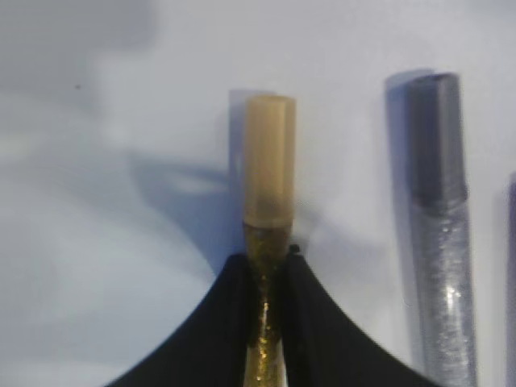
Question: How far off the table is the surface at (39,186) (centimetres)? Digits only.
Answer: 0.0

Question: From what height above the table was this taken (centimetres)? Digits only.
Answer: 10.3

